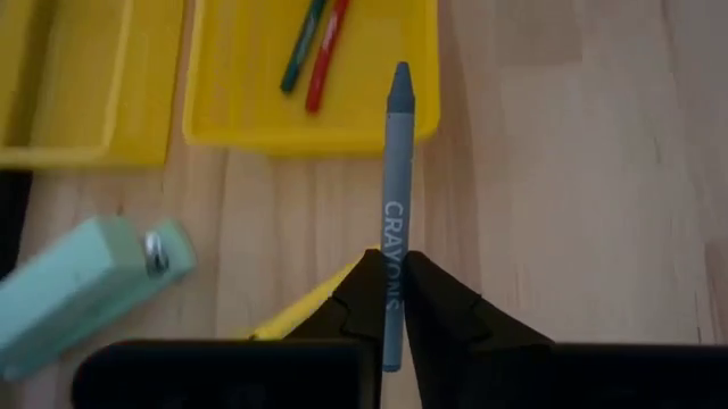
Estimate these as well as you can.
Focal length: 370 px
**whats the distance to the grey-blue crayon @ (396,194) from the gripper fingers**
0.024 m

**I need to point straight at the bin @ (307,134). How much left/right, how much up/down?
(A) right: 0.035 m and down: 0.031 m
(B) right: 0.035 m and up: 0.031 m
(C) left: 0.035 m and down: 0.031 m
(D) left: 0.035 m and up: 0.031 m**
(D) left: 0.035 m and up: 0.031 m

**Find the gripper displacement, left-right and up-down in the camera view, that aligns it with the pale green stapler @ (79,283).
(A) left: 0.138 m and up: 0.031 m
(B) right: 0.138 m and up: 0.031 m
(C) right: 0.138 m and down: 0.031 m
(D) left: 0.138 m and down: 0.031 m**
(D) left: 0.138 m and down: 0.031 m

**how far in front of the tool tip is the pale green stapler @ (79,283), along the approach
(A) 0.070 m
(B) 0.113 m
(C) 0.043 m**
(C) 0.043 m

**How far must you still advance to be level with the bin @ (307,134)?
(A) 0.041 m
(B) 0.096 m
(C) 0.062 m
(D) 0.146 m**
(C) 0.062 m

